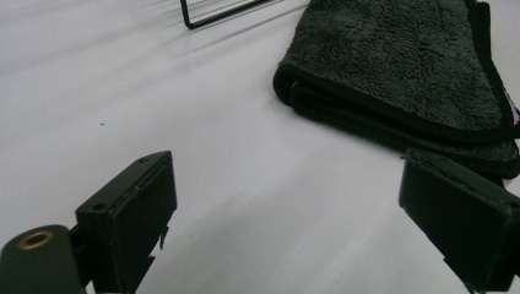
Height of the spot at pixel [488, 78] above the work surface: 0.8 inches.
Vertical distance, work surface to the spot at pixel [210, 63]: 0.0 inches.
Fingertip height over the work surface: 1.3 inches.
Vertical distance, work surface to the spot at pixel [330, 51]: 0.7 inches.
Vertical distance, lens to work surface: 5.1 inches.
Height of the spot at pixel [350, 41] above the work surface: 0.7 inches.
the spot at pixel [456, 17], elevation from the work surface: 0.8 inches.
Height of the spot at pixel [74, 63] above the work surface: 0.0 inches.
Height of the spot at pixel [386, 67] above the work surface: 0.7 inches.
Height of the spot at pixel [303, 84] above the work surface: 0.7 inches.
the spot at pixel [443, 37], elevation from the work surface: 0.7 inches.
